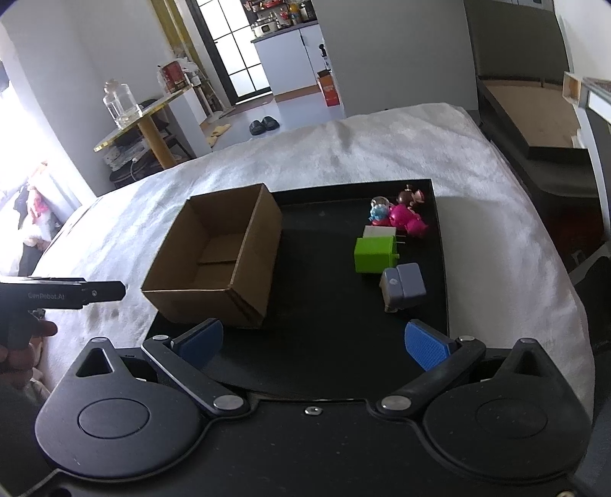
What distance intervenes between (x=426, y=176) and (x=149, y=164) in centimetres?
149.5

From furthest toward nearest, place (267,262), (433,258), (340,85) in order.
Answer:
(340,85), (267,262), (433,258)

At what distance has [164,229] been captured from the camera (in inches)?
22.72

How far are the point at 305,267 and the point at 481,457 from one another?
1.148 feet

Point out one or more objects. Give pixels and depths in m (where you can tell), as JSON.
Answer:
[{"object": "white block", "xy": [377, 231]}, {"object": "black tray", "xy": [324, 306], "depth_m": 0.331}, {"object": "green block", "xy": [374, 254], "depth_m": 0.310}, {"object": "grey block", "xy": [404, 285], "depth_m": 0.280}]

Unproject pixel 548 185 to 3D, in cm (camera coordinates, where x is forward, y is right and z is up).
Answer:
(36.2, 41.5, 11.4)

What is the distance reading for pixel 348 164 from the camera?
1.782 feet

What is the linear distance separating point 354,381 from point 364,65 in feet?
4.946

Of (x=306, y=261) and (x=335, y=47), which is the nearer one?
(x=306, y=261)

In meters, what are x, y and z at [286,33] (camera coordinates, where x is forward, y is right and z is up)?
(1.957, -0.234, 1.904)

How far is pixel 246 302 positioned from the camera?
0.296m

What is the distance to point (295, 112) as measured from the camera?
2.105 meters

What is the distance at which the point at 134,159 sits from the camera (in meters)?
1.304

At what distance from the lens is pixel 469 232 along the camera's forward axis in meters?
0.336

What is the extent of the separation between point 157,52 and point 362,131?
1.791 m

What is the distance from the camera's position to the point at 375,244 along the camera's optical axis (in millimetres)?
317

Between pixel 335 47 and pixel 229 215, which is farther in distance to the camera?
pixel 335 47

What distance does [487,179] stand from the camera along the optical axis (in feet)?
1.278
